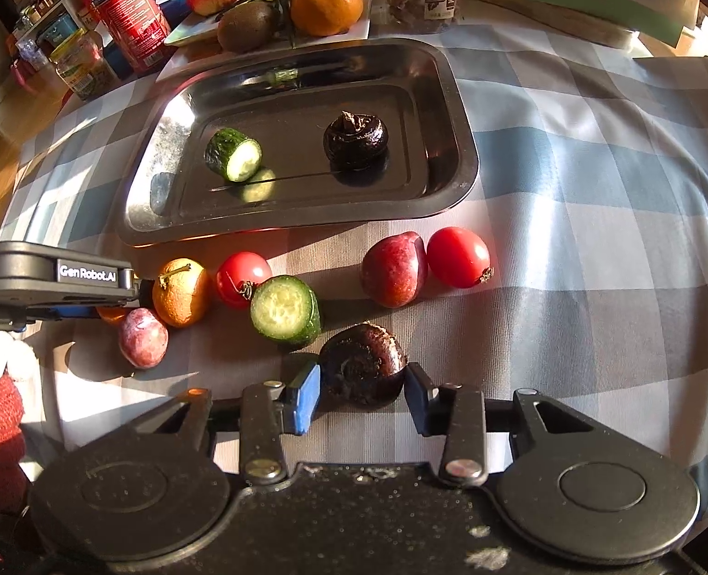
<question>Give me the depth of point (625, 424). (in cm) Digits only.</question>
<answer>14.7</answer>
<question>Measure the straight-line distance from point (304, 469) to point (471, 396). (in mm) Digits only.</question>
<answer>48</answer>
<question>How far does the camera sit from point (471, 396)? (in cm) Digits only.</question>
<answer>8.3</answer>
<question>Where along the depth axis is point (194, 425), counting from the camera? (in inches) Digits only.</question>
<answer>2.7</answer>
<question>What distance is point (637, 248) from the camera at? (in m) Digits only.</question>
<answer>0.180</answer>
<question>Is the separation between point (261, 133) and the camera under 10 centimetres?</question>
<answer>No.</answer>
